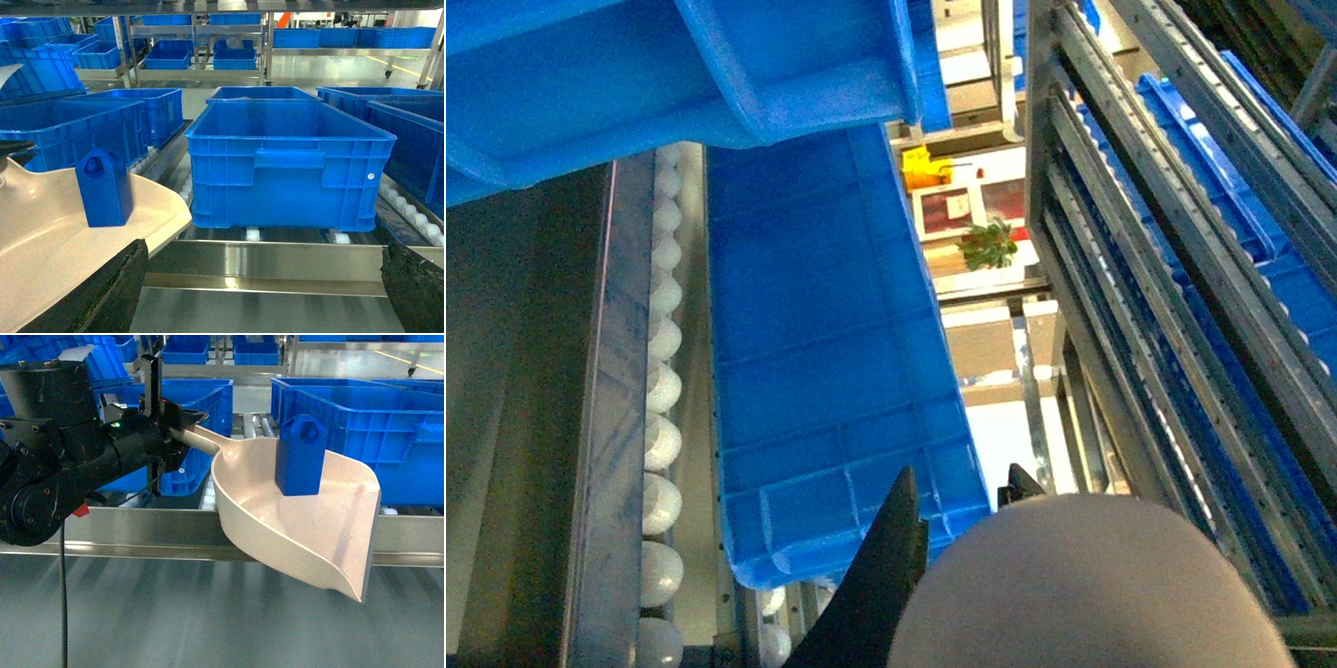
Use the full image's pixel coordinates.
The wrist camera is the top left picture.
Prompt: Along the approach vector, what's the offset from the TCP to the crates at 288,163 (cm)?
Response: 28.3

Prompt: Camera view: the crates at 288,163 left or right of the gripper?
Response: right

